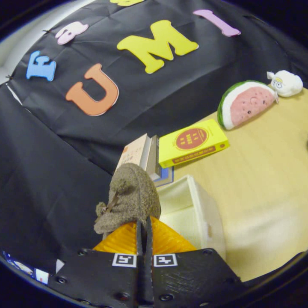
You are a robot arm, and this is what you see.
> How far is the watermelon plush at 245,103 from where the picture was taken?
(A) 40.9cm
(B) 170.8cm
(C) 83.6cm
A
> Please report the distance between the lens and the white storage box at 201,210.
(A) 19.7cm
(B) 13.0cm
A
> Find the depth of the yellow box at 192,143.
(A) 51.3cm
(B) 86.0cm
A
> what's the real distance the spot at 62,169 to the watermelon plush at 245,103
(A) 109.1cm
(B) 183.3cm
A
> Identify whichever of the spot at 103,176 and the spot at 62,169 lies farther from the camera.
(A) the spot at 103,176
(B) the spot at 62,169
A
